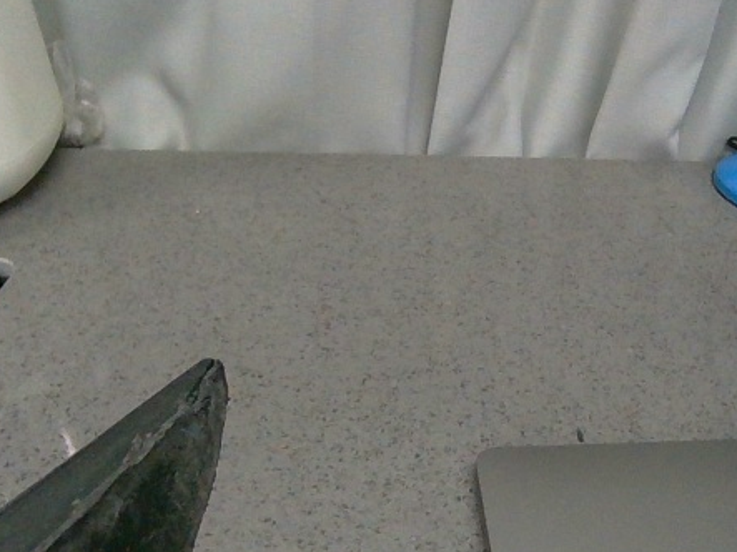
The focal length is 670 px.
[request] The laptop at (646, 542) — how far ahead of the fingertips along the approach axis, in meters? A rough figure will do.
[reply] 0.12 m forward.
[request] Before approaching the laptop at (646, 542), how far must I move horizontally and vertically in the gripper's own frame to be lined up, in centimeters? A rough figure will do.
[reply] Shift 9 cm right and 20 cm down.
